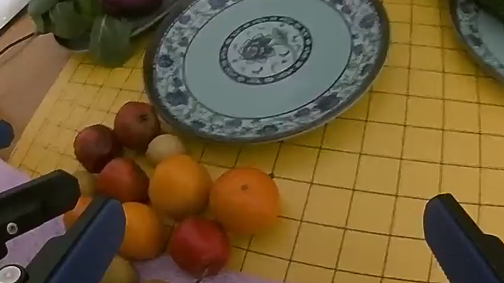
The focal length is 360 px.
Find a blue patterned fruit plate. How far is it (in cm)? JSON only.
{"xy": [270, 50], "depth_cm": 25.9}
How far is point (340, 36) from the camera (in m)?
0.253
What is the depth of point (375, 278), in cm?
15.8
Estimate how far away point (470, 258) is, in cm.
7.3
